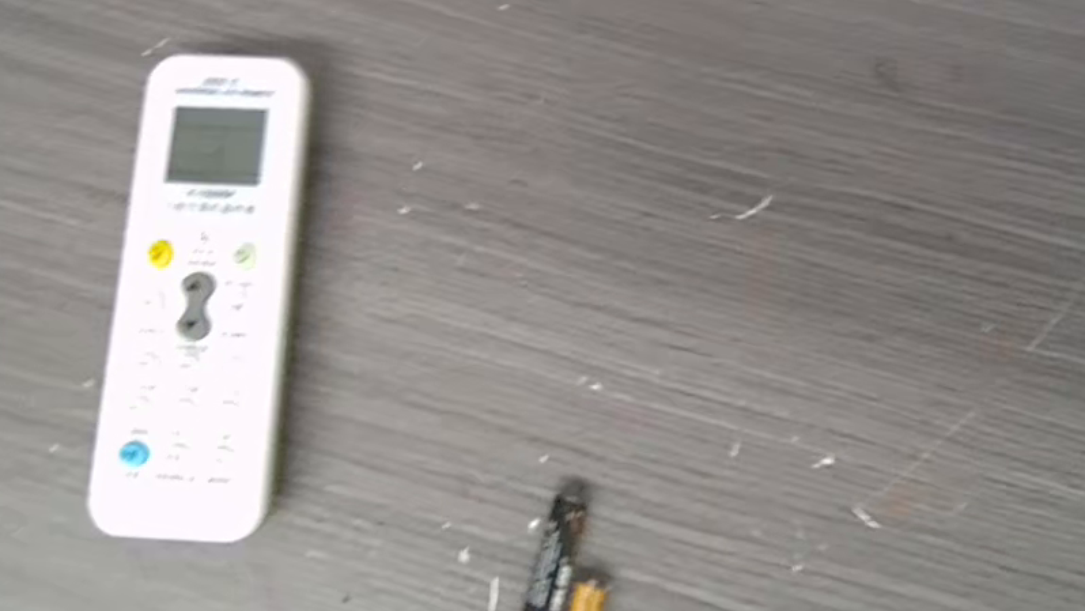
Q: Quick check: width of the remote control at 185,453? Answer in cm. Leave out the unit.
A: 5.1
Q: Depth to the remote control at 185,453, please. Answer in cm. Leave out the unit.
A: 25.6
